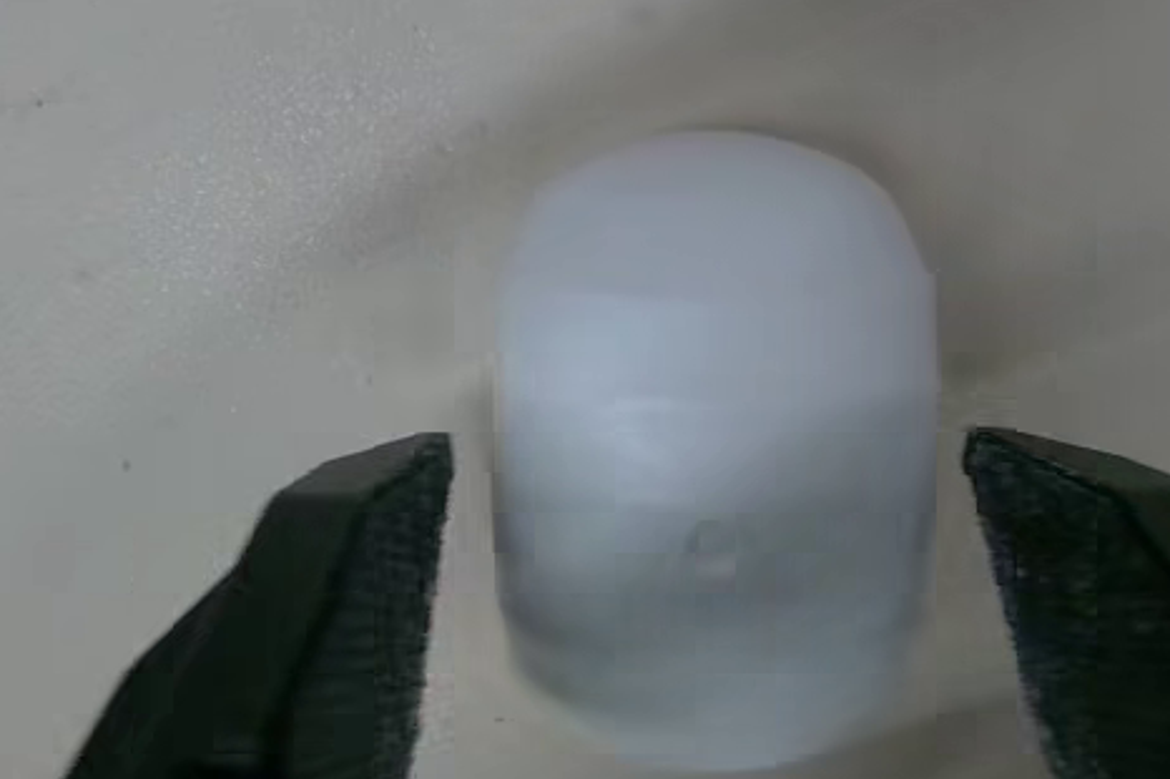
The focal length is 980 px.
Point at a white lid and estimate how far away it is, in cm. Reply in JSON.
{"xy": [711, 365], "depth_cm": 8.0}
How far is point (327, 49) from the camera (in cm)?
10.5
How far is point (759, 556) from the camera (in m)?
0.082
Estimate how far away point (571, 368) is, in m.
0.084
